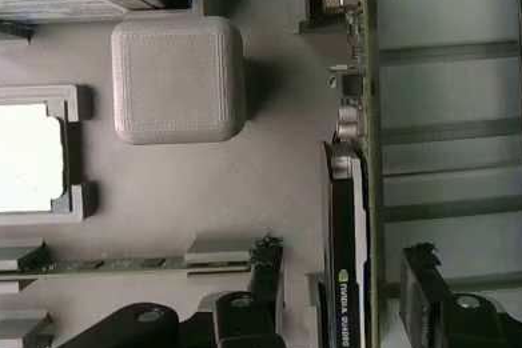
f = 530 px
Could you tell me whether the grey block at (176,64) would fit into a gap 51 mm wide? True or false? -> true
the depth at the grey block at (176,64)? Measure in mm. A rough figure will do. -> 118 mm
